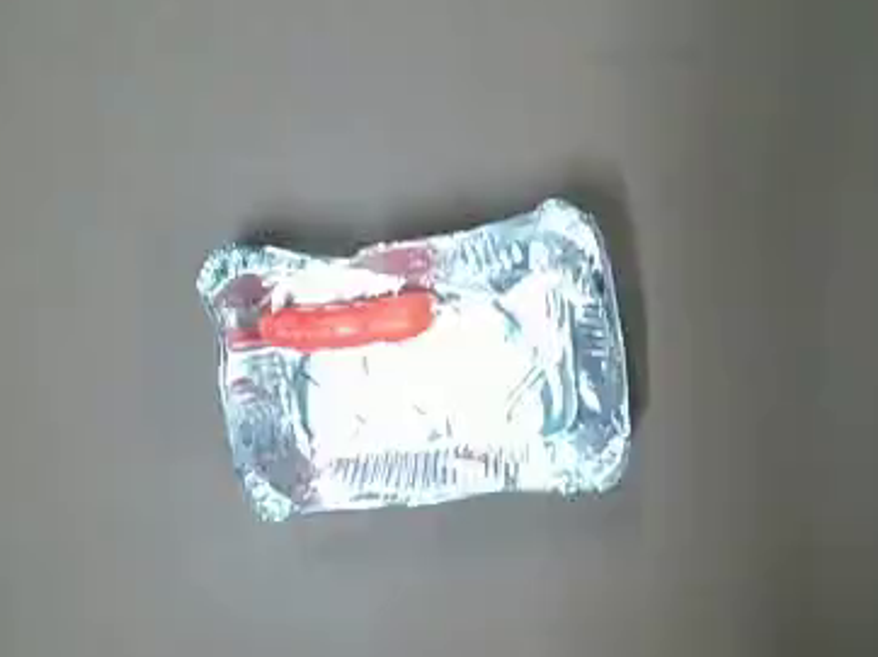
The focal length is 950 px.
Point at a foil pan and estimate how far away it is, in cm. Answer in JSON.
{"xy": [449, 364], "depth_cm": 53.4}
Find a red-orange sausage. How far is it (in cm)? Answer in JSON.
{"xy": [391, 316], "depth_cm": 52.4}
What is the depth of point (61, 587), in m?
0.601
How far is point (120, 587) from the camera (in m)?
0.599
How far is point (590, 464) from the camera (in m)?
0.541
